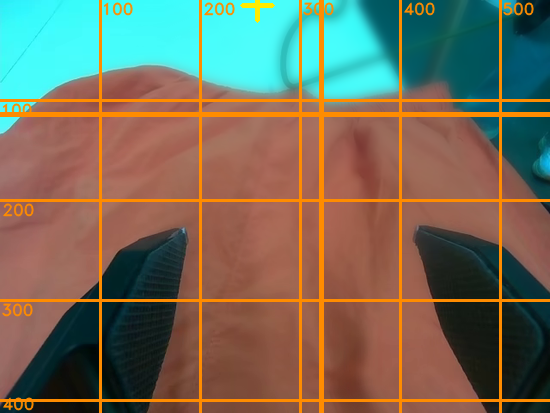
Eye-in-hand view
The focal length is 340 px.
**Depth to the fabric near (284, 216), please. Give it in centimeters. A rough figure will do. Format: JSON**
{"estimate_cm": 18}

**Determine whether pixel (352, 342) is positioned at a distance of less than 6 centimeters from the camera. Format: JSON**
{"estimate": false}

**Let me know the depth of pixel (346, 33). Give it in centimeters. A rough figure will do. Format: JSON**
{"estimate_cm": 36}

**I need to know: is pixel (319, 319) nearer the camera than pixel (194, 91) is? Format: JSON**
{"estimate": true}

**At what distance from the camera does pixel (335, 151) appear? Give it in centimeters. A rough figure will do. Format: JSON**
{"estimate_cm": 22}

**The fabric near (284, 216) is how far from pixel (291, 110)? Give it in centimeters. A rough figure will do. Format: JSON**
{"estimate_cm": 9}

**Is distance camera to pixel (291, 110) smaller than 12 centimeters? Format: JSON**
{"estimate": false}

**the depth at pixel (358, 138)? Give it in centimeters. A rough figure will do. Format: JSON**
{"estimate_cm": 22}

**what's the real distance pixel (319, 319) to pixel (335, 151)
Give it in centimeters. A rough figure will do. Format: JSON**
{"estimate_cm": 11}

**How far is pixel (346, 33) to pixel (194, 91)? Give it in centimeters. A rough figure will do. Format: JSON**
{"estimate_cm": 21}

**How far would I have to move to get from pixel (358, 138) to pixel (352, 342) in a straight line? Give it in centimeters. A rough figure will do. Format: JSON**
{"estimate_cm": 13}

